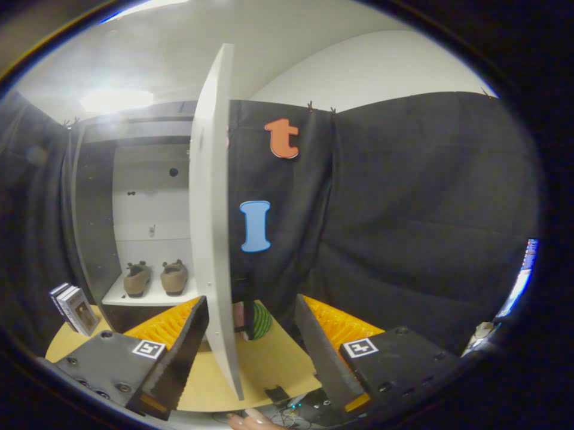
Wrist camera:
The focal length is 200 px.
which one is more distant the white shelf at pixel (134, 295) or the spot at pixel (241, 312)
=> the spot at pixel (241, 312)
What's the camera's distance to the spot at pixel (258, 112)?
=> 82.0 centimetres
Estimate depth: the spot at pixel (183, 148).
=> 66.5 centimetres
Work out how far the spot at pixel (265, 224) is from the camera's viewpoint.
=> 89.5 centimetres
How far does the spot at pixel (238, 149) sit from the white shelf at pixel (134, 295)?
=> 78.4 centimetres
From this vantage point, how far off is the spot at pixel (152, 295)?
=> 44.4 centimetres
